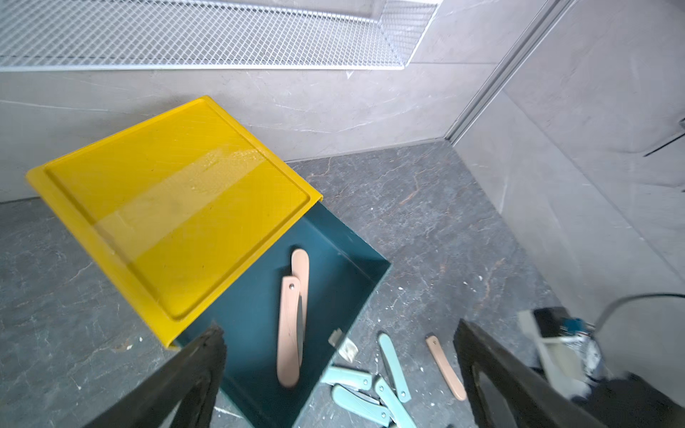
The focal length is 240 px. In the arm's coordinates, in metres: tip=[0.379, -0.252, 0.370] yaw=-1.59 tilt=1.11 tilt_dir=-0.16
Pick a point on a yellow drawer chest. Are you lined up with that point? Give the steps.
Yellow drawer chest: at (166, 193)
Where the gripper would land if lowered straight down: (294, 368)
Offset right in the image ~ -0.146 m
Offset up in the image ~ 0.133 m
Image right, in the arm's axes = (cos(yaw), sin(yaw)) = (cos(-1.59), sin(-1.59)) = (-0.019, -1.000)
Image up, in the arm's axes = (-sin(yaw), cos(yaw)) = (1.000, -0.019)
Move = offset right * image right + offset up * image up = -0.146 * (-0.019, -1.000) + 0.133 * (1.000, -0.019) = (0.136, 0.143) m
Target = tip + move = (0.379, -0.252) + (0.136, 0.143) = (0.515, -0.109) m
Distance to move = sqrt(0.136**2 + 0.143**2) = 0.197 m
Lined up (within 0.02 m)? 0.197 >= 0.02, so no
